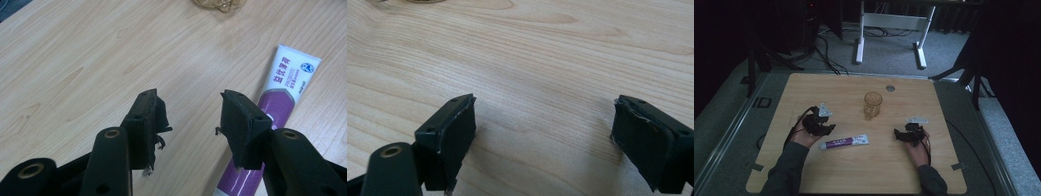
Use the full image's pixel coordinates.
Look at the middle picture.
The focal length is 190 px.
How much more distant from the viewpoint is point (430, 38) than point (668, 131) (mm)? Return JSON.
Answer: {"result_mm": 81}
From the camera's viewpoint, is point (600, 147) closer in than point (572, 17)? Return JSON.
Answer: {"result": true}
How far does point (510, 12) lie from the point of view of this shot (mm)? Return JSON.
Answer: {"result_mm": 151}
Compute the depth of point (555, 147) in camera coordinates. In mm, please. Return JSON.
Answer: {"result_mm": 101}
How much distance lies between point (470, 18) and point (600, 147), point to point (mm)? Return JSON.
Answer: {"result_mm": 128}
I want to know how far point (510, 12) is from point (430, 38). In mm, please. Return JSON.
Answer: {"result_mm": 63}
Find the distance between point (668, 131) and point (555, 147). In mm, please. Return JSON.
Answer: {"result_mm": 53}
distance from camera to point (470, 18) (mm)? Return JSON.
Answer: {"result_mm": 148}
